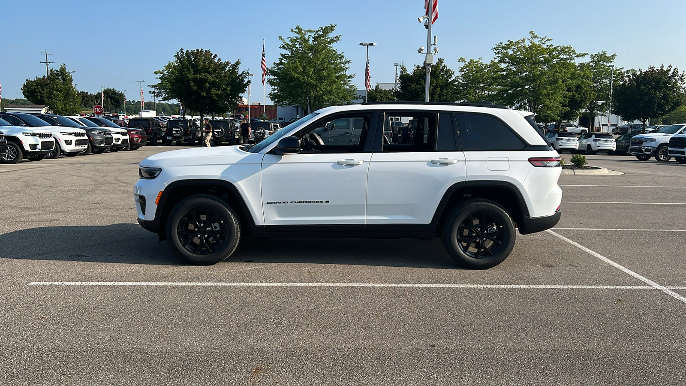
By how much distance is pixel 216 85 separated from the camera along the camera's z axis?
41906 mm

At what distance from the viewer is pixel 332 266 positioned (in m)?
6.19

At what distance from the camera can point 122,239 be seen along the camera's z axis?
739cm

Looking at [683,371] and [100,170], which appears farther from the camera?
[100,170]

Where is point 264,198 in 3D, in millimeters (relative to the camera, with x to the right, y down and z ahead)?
(-859, 59, 5980)

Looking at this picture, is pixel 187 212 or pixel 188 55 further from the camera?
pixel 188 55

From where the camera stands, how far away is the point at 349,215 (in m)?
6.03

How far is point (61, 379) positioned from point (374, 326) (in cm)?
225

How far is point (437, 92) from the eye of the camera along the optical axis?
46.4 metres

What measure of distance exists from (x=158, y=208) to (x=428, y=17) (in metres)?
16.3

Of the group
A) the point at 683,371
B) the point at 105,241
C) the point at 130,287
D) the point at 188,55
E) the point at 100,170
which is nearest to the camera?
the point at 683,371

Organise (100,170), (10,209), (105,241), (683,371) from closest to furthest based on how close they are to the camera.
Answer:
(683,371) → (105,241) → (10,209) → (100,170)

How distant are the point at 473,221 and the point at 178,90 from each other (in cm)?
3952

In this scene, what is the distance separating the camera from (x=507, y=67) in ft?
123

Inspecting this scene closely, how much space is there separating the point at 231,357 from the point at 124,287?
205 cm

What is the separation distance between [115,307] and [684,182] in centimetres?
1687

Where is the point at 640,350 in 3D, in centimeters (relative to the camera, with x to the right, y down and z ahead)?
(219, 115, 402)

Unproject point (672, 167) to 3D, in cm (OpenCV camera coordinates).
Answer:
(1350, -103, 2247)

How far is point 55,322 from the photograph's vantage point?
4.40m

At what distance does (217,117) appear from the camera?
61.5 metres

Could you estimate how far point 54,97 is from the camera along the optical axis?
49.6m

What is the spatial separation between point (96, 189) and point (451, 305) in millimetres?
9767

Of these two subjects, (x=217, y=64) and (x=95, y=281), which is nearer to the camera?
(x=95, y=281)
